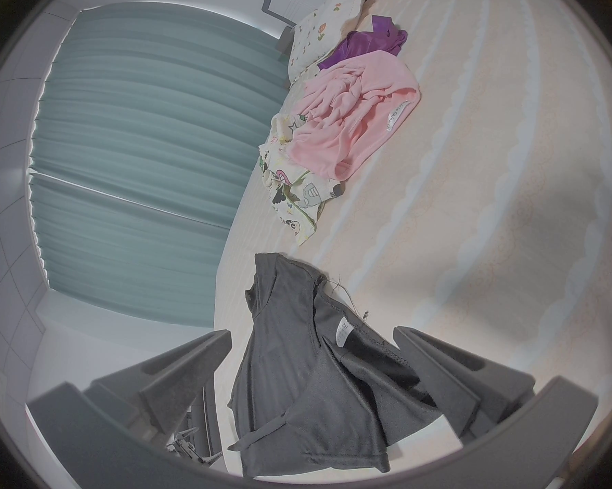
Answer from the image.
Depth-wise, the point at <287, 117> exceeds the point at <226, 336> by 0.216 meters.
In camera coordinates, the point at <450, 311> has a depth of 0.103 meters.
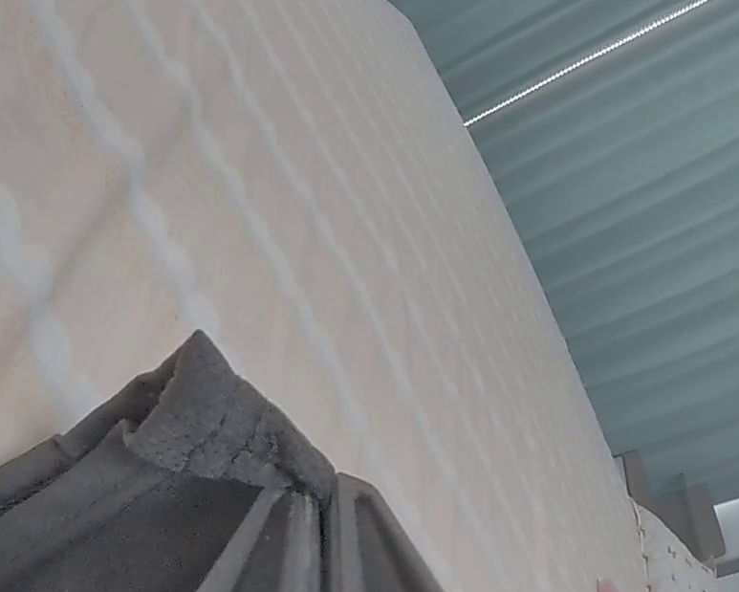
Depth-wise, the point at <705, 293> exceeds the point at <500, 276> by 0.604 meters.
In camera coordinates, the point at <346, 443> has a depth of 0.304 meters.
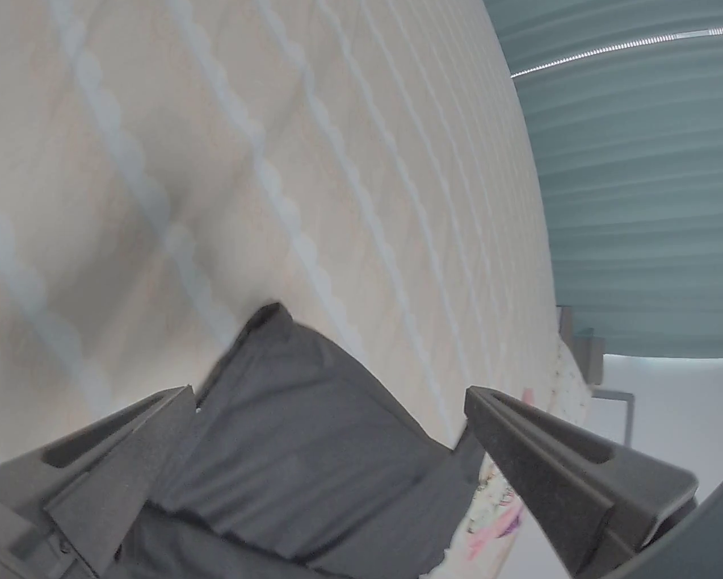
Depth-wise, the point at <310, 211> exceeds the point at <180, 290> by 0.065 meters.
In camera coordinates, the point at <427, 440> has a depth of 0.347 meters.
